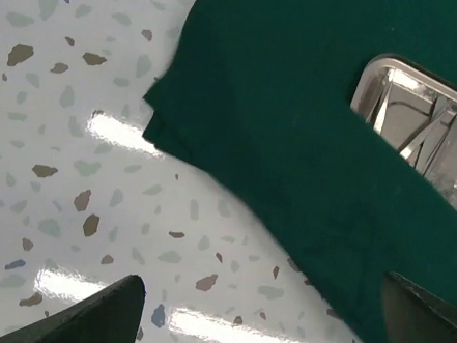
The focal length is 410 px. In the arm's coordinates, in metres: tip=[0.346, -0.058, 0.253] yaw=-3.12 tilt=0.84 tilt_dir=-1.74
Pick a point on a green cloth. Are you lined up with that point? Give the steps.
Green cloth: at (251, 98)
Spot straight below the gripper: (217, 233)
Offset right in the picture ≈ 0.031 m
Offset up in the picture ≈ 0.128 m
Picture right, in the arm's axes = (cos(yaw), sin(yaw)) = (cos(-3.12), sin(-3.12)) = (-1.000, -0.022)
Picture up, in the arm's axes = (-sin(yaw), cos(yaw)) = (0.022, -1.000)
Move = offset right · picture right + offset up · picture up = 0.031 · (-1.000, -0.022) + 0.128 · (0.022, -1.000) = (-0.028, -0.129) m
Goal = tip + move = (0.346, -0.058) + (-0.028, -0.129) = (0.318, -0.187) m
Distance to move = √((-0.028)² + (-0.129)²) = 0.132 m
Lined up (within 0.02 m)? 0.132 ≥ 0.02, so no
